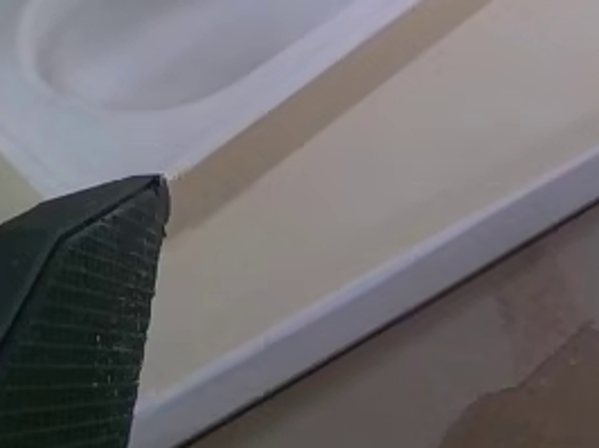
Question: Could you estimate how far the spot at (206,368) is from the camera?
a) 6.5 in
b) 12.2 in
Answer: a

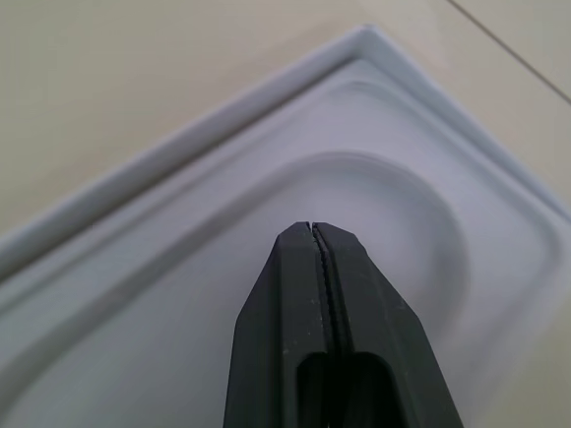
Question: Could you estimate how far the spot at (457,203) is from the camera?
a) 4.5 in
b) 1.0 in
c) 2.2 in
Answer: a

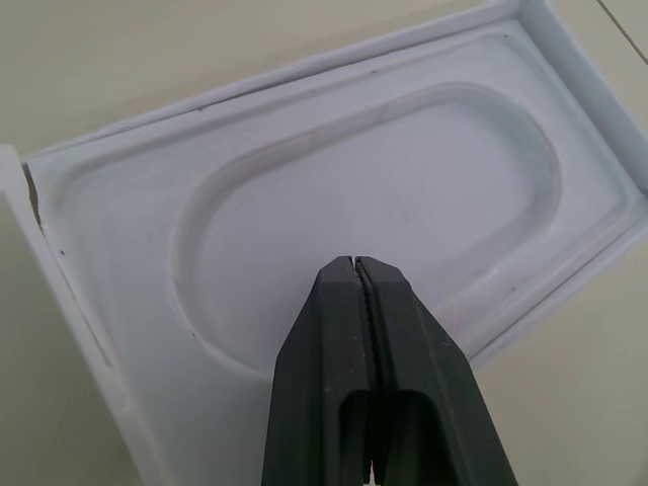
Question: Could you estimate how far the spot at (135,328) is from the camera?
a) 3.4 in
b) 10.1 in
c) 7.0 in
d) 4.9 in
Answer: a

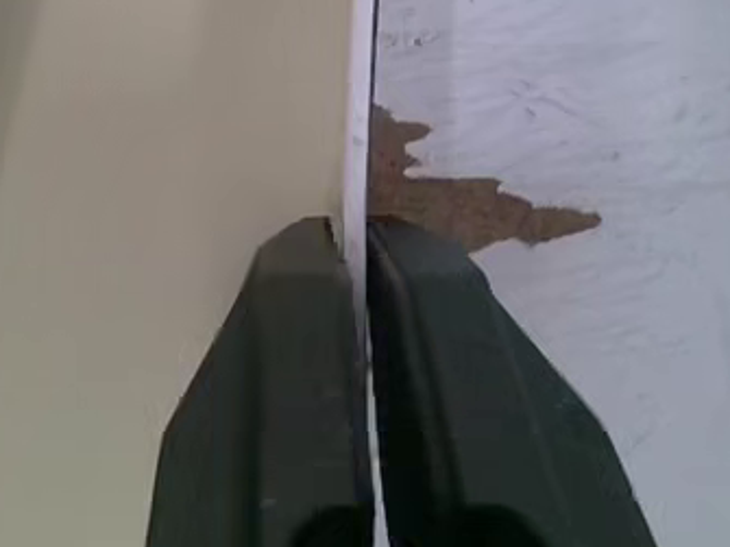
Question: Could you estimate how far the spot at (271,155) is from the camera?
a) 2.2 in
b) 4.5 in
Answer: b

